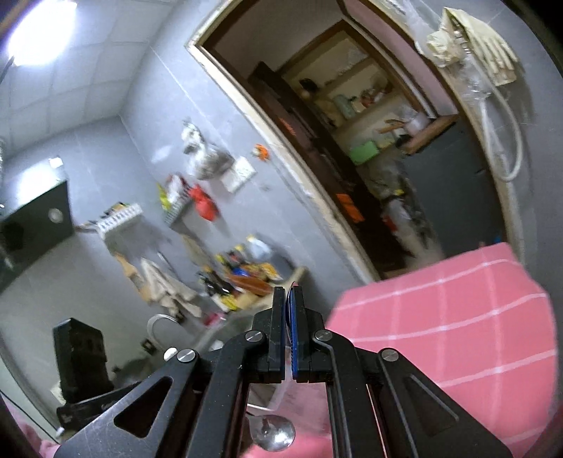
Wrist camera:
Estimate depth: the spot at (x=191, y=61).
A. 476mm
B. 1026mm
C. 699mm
C

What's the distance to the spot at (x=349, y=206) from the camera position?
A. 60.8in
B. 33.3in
A

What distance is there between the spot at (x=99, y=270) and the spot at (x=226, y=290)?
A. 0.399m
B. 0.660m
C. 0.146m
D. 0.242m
B

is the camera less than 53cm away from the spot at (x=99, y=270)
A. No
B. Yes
A

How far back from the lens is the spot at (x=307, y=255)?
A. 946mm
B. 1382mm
A

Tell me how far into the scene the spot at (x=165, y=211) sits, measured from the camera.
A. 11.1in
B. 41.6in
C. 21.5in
B

